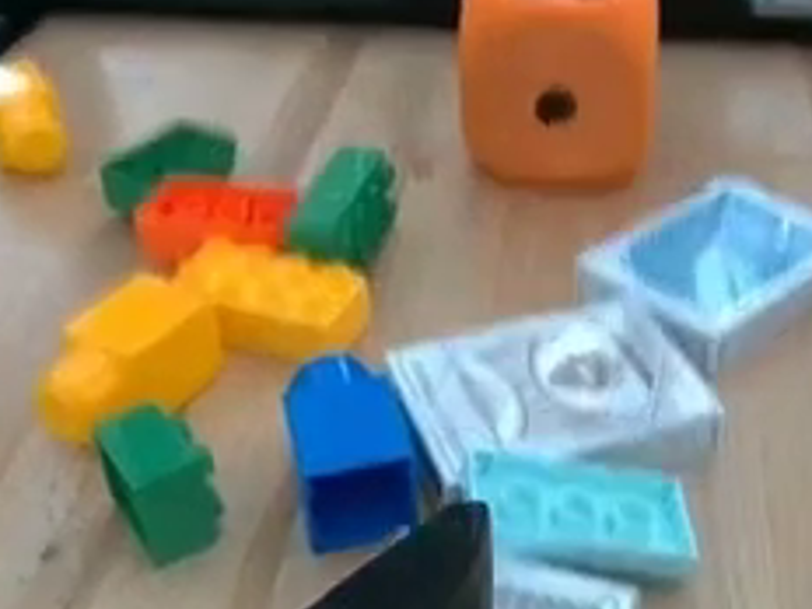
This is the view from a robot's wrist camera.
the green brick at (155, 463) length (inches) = 1.7
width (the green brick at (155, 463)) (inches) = 1.1
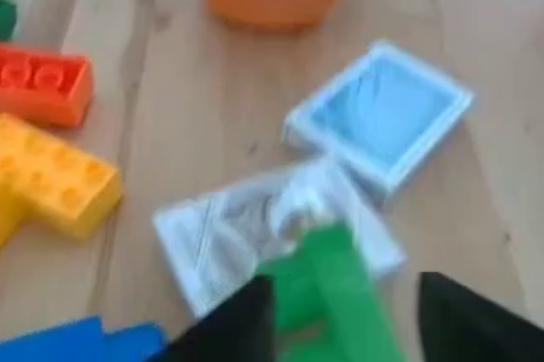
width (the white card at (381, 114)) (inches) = 2.6
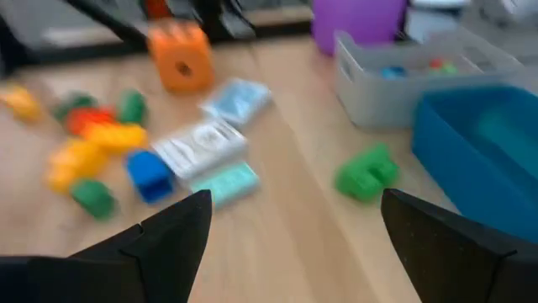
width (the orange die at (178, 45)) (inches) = 3.2
